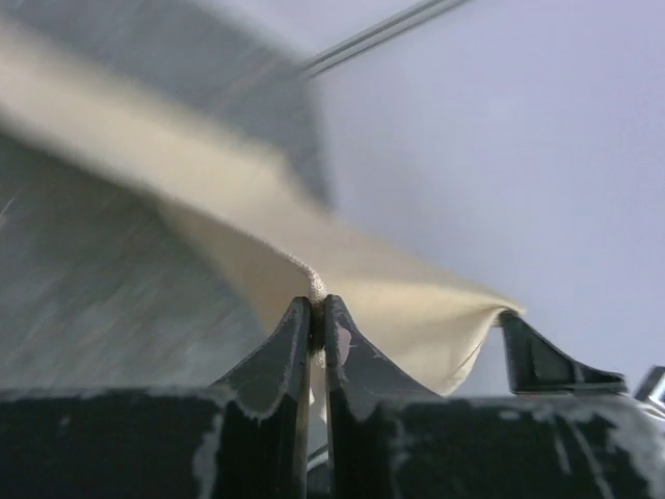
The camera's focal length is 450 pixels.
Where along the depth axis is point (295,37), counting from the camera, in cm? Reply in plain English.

From where the picture was taken, point (295,37) is about 82.2 centimetres away.

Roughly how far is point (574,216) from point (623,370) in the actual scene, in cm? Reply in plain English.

The estimated distance from point (623,370) to point (574,216) is 24.1 centimetres.

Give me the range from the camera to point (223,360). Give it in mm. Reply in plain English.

The camera sees point (223,360) at a depth of 553 millimetres.

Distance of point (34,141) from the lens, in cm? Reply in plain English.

Measured from the camera, point (34,141) is 40.5 centimetres away.

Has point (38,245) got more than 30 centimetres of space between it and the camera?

yes

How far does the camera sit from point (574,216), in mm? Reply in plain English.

The range from the camera to point (574,216) is 715 millimetres.

